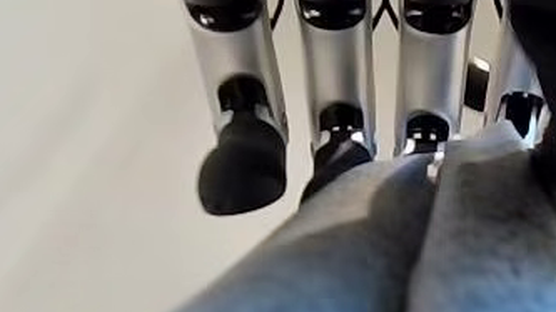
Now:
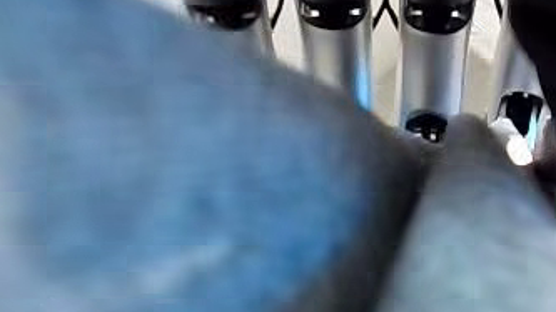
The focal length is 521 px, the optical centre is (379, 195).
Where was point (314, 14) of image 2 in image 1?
on the gripper
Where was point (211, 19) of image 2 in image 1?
on the gripper
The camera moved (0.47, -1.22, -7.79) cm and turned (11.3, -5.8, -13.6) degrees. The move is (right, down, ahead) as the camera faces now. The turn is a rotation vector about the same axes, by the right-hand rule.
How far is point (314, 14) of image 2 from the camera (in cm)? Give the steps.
Match in image 1: it moves with the camera, so can't triangulate
Estimated depth ≈ 12.8 cm
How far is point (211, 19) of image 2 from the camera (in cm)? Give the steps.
Match in image 1: it moves with the camera, so can't triangulate
Estimated depth ≈ 11.2 cm
